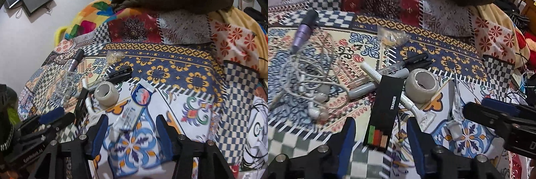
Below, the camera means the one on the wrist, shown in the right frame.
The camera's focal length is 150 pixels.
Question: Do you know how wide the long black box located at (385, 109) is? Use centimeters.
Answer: ~2.5 centimeters

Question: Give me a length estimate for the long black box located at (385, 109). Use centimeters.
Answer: ~7.6 centimeters

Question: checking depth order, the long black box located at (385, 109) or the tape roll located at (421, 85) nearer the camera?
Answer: the long black box

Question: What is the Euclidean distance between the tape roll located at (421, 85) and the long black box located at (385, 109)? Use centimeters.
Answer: ~5.8 centimeters

